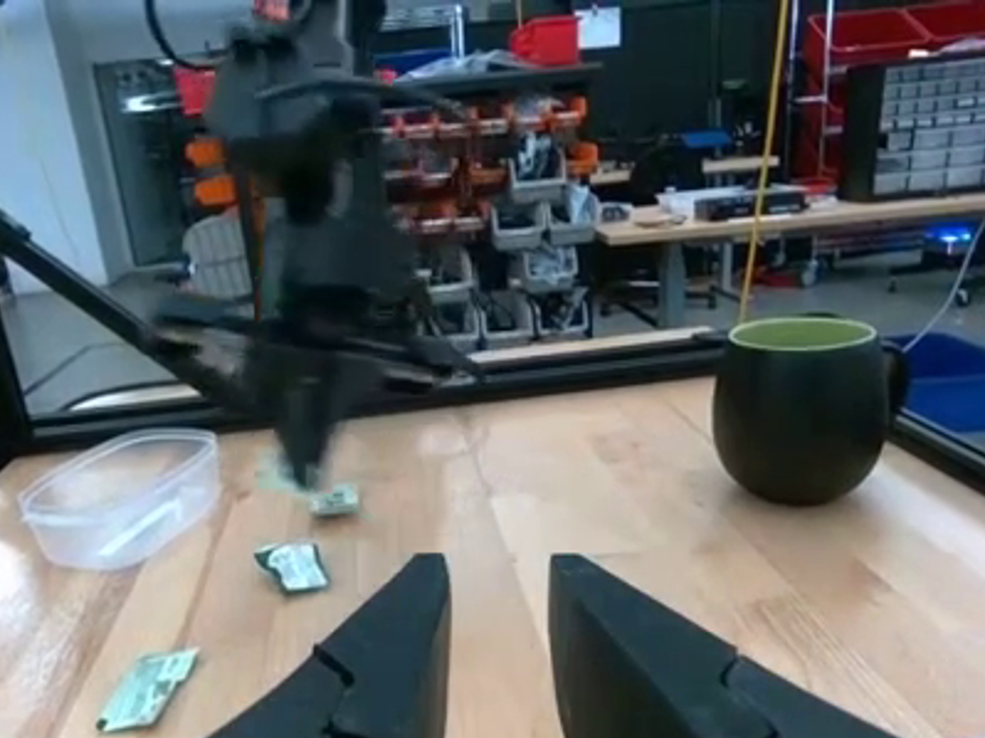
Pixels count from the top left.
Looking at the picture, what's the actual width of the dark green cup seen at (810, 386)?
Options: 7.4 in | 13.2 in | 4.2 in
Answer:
4.2 in
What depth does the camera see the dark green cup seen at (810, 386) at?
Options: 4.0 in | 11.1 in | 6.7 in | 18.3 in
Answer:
18.3 in
